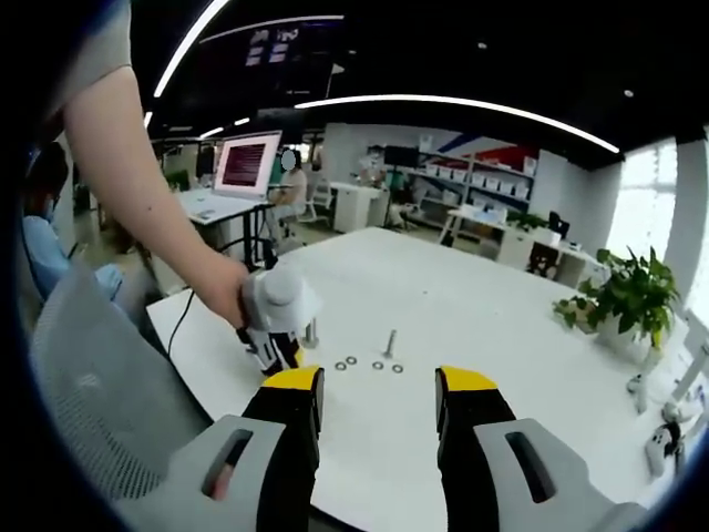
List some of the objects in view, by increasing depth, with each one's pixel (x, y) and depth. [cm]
- metal bolt: [310, 340], 39.7 cm
- white desk: [221, 220], 53.5 cm
- white desk: [398, 308], 57.2 cm
- white laptop: [245, 165], 70.9 cm
- white cabinet: [515, 248], 253.1 cm
- green potted plant: [525, 222], 276.8 cm
- white desk: [358, 207], 357.9 cm

